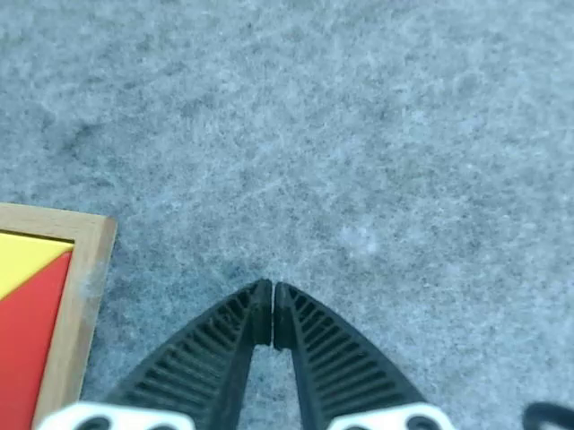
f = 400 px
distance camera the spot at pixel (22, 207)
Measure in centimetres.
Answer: The depth is 14.9cm.
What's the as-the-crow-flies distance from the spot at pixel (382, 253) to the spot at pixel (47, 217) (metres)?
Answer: Around 0.120m, point to point.
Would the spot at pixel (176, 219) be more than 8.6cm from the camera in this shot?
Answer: Yes
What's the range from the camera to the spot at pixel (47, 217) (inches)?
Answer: About 5.8in.
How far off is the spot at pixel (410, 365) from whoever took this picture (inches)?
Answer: Maybe 5.1in.
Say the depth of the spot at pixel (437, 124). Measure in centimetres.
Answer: About 14.2cm.
